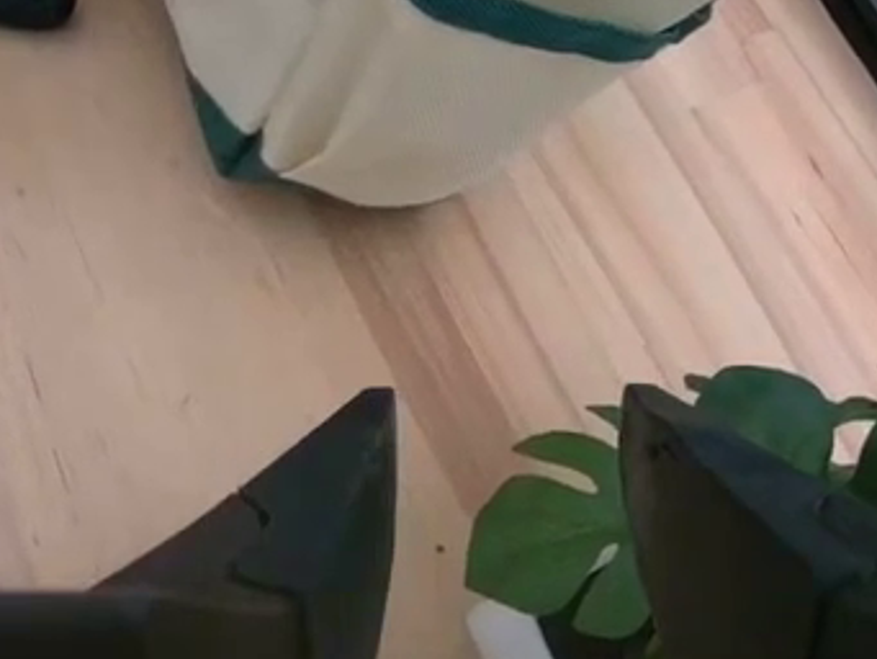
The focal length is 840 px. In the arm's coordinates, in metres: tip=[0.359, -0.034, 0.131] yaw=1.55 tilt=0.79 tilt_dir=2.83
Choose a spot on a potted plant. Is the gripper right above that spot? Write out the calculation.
Potted plant: pixel (549, 559)
Spot straight below the gripper: (330, 527)
Error right in the image: about 0.023 m
Error up in the image: about -0.015 m
Image right, in the arm's axes = (cos(yaw), sin(yaw)) = (cos(1.55), sin(1.55)) = (0.021, 1.000)
Image up, in the arm's axes = (-sin(yaw), cos(yaw)) = (-1.000, 0.021)
Move = error right * image right + error up * image up = 0.023 * (0.021, 1.000) + (-0.015) * (-1.000, 0.021) = (0.015, 0.023) m
Goal = tip + move = (0.359, -0.034) + (0.015, 0.023) = (0.374, -0.011) m
Distance to move = sqrt(0.015^2 + 0.023^2) = 0.027 m
Lined up (within 0.02 m)? 0.027 >= 0.02, so no
